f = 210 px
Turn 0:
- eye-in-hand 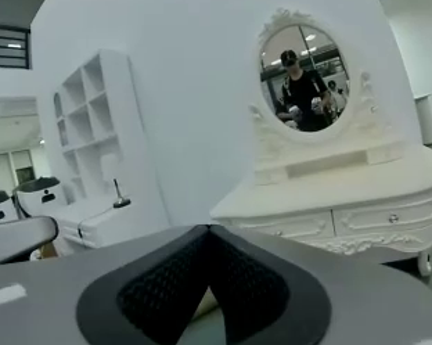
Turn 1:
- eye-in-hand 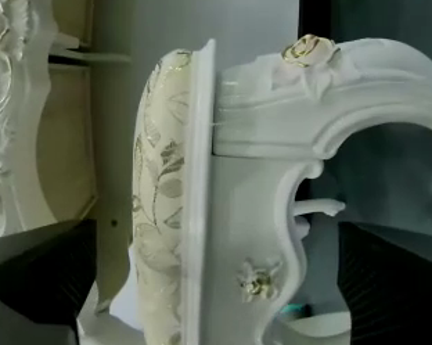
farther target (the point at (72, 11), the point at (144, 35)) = The point at (144, 35).
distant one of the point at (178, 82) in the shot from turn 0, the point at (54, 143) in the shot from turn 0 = The point at (54, 143) in the shot from turn 0.
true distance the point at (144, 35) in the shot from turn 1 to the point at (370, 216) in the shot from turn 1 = 0.7m.
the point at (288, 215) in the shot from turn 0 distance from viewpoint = 0.8m.
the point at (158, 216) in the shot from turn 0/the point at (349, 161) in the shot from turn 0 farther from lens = The point at (158, 216) in the shot from turn 0.
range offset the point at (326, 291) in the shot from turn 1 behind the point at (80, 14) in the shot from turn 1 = 0.3m.
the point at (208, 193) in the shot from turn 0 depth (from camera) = 1.4m.
